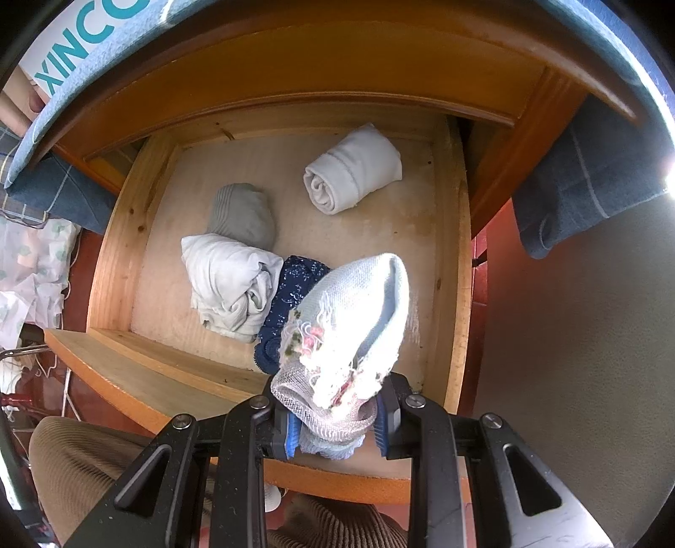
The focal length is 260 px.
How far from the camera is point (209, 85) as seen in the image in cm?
10.3

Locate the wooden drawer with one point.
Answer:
(114,236)

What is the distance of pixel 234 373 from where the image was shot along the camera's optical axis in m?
0.199

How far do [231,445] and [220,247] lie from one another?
15.8 centimetres

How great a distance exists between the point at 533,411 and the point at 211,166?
0.462 meters

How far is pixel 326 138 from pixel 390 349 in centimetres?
26.9

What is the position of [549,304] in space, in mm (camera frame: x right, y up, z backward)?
(212, -19, -196)

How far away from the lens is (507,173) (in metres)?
0.138

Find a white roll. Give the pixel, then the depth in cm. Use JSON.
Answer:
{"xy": [352, 173], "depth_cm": 20.2}

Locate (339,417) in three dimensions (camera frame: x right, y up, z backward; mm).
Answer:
(1, -41, -73)

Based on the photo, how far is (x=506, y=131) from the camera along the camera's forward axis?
0.112m

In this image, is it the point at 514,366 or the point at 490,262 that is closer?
the point at 514,366

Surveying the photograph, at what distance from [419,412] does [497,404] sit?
292 millimetres

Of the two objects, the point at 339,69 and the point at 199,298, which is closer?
the point at 339,69

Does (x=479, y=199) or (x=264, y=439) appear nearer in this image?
(x=264, y=439)

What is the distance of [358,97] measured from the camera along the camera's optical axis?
0.114 m

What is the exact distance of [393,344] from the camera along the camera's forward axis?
0.078 m

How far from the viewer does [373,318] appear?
7.7 cm

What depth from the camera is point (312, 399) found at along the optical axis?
0.071 meters
